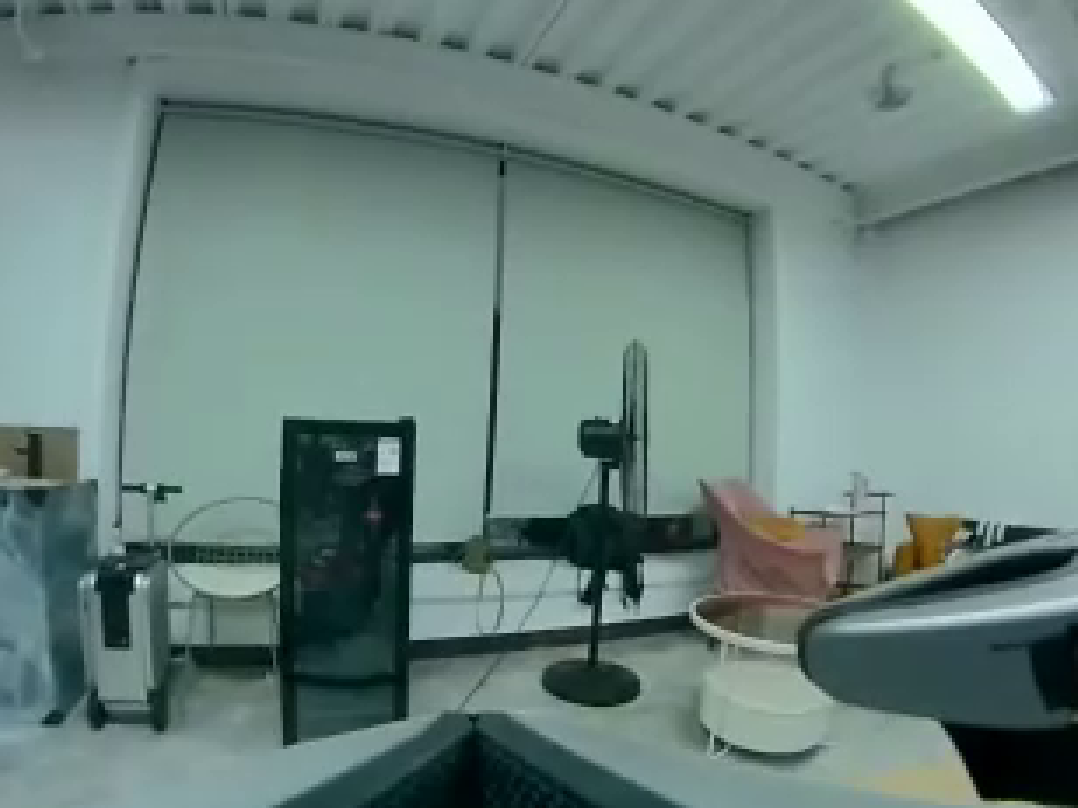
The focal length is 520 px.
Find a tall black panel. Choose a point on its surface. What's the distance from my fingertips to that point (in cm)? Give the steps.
Where the fingertips would meet: pixel (506, 695), depth ≈ 11.0 cm
Tall black panel: pixel (348, 571), depth ≈ 152.9 cm
Ahead = object depth - fingertip depth = 152.9 - 11.0 = 141.9 cm
Right of the fingertips ≈ -37.1 cm
Down from the fingertips ≈ 29.9 cm
Straight-line distance = √(ahead² + right² + down²) = √(141.9² + (-37.1)² + 29.9²) = 149.7 cm
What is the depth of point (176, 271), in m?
2.263
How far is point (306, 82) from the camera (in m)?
2.230
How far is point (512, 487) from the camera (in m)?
2.826
